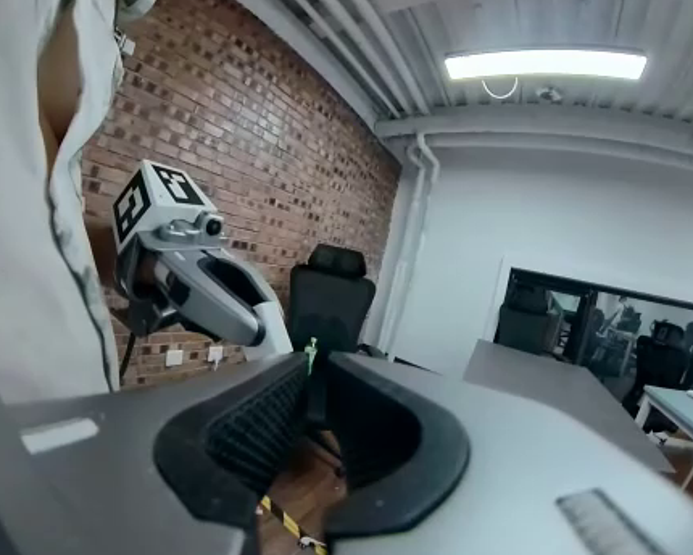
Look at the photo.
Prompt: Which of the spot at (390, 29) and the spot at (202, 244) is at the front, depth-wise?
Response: the spot at (202, 244)

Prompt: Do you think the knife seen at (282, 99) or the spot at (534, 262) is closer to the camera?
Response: No knife in view, so I can't say.

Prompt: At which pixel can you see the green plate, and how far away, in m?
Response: I don't see any green plate in this image.

